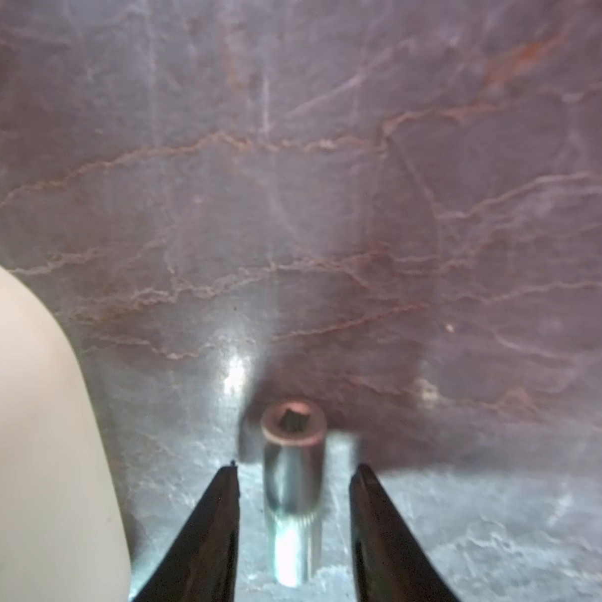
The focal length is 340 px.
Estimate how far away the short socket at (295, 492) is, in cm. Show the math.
Physical span ≈ 1.5 cm
Edge pixels: (264, 492), (321, 492)
Apparent span = 321 - 264 = 57 px
Distance from the camera = focal length × physical span / apparent span = 340 × 1.5 / 57 = 8.9 cm
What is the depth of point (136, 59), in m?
0.07
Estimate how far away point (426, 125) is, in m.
0.07
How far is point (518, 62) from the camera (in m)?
0.06
